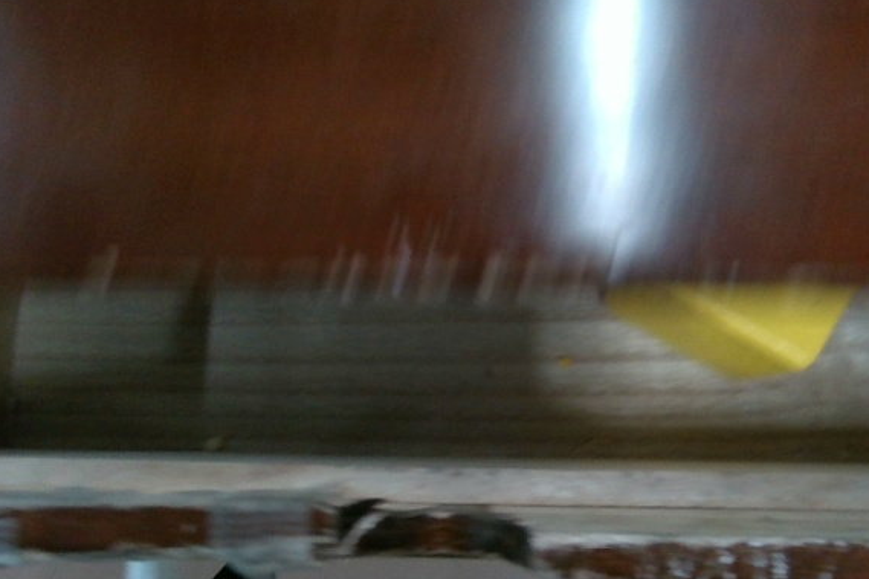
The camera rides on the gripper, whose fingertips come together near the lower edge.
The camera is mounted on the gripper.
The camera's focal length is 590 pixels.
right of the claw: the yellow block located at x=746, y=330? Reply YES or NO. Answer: YES
